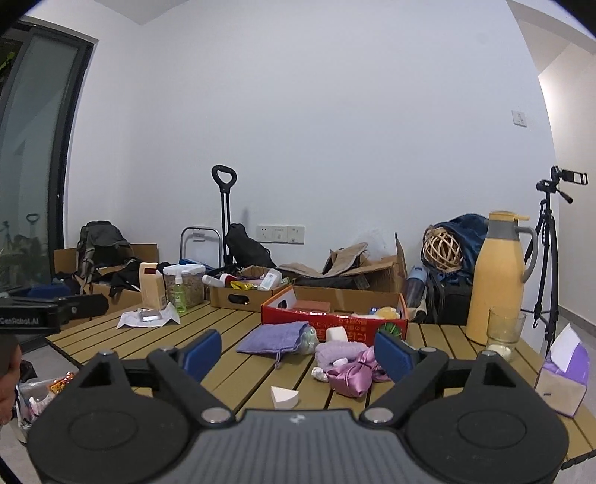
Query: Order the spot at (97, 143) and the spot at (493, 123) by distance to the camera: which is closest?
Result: The spot at (493, 123).
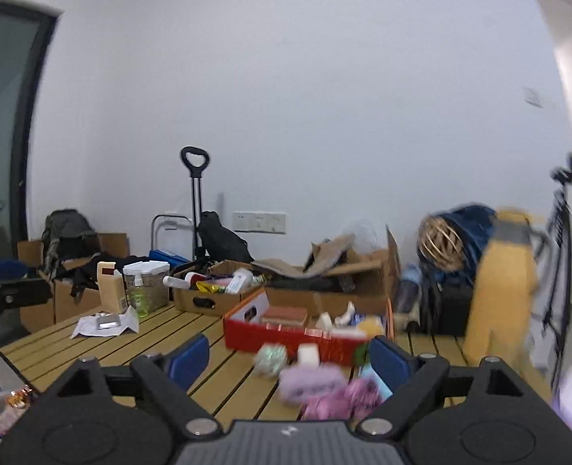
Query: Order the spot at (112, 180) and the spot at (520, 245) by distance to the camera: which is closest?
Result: The spot at (520, 245).
